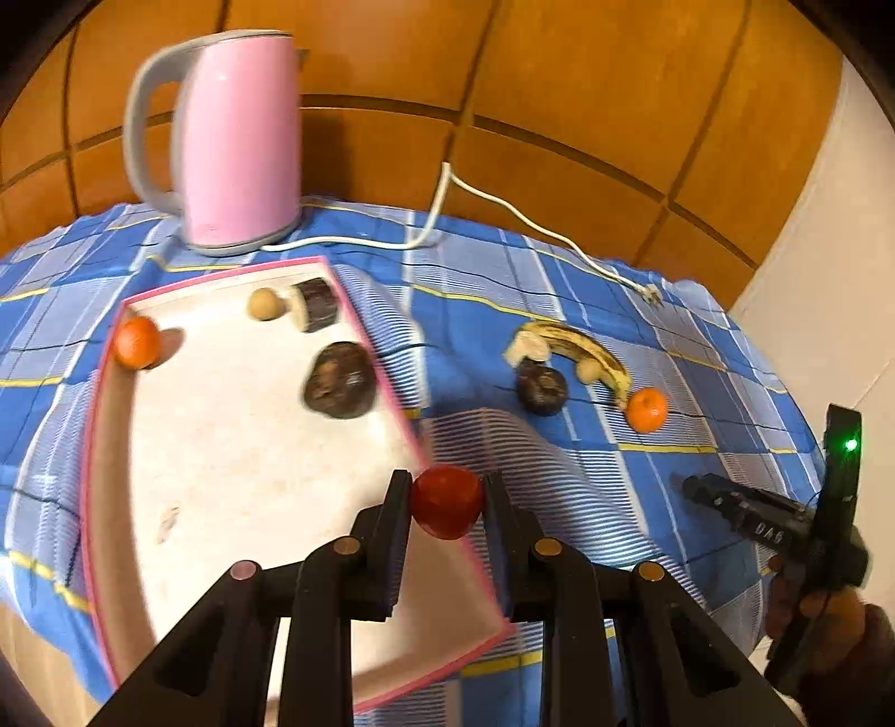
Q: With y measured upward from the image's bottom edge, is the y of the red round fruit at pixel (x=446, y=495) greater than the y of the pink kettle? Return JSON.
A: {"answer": "no"}
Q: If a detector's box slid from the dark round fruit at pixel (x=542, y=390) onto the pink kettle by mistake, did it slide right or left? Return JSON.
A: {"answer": "left"}
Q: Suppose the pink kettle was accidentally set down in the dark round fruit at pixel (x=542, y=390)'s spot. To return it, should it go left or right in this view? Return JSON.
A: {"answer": "left"}
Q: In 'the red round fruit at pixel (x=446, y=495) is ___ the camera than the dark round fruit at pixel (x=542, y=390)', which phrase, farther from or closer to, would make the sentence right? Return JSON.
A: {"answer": "closer to"}
